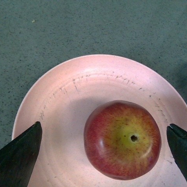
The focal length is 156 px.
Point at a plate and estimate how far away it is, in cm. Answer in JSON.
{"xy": [66, 97], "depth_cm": 22.3}
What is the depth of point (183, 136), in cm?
8.5
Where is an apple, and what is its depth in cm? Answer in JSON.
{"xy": [121, 139], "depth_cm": 13.3}
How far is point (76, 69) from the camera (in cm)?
23.5
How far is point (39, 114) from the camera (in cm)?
20.2
